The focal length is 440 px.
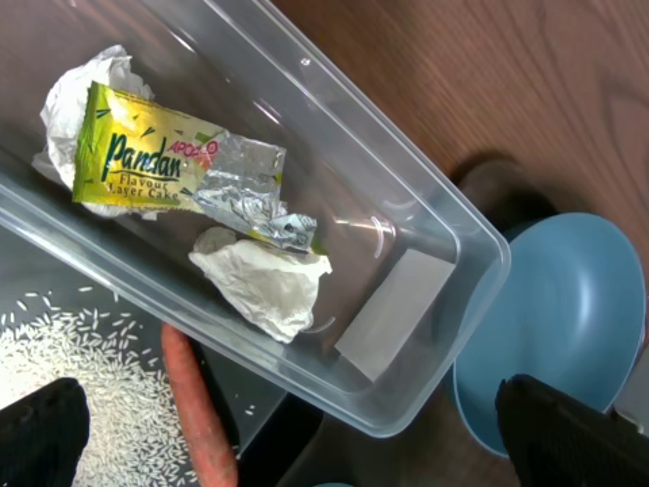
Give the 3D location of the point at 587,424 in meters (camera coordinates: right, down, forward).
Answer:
(0.042, 0.029, 0.074)

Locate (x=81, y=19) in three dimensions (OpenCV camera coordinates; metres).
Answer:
(-0.135, -0.125, 0.232)

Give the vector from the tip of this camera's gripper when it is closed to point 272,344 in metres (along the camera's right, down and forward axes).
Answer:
(-0.024, 0.029, 0.178)

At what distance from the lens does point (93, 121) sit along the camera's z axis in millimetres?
198

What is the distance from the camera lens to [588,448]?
0.072m

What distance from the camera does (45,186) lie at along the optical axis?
234 mm

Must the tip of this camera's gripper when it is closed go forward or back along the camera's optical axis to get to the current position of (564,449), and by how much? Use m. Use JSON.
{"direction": "back", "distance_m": 0.017}

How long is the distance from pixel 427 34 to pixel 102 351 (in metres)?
0.312

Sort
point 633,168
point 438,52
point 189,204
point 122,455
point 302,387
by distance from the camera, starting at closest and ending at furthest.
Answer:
1. point 302,387
2. point 189,204
3. point 122,455
4. point 438,52
5. point 633,168

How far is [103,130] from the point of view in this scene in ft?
0.660

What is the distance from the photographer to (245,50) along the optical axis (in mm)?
256

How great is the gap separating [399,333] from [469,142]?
0.168m

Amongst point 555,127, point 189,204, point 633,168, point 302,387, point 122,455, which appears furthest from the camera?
point 633,168

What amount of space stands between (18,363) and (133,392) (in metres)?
0.069

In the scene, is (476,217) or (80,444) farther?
(476,217)

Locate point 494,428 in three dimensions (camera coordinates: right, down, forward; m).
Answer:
(0.139, 0.152, 0.371)

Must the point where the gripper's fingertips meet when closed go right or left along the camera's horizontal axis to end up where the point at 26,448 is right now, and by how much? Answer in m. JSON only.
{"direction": "left", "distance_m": 0.042}

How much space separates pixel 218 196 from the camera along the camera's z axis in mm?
241

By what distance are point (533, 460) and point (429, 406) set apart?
31.6 cm

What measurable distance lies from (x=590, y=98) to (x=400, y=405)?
0.326 metres

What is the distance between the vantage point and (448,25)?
0.331m

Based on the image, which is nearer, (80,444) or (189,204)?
(80,444)

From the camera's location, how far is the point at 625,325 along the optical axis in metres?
0.403

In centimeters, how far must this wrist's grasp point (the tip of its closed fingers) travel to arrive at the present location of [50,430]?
4.6

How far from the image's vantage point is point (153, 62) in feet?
0.823

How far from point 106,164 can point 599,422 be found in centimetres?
21.1

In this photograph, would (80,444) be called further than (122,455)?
No
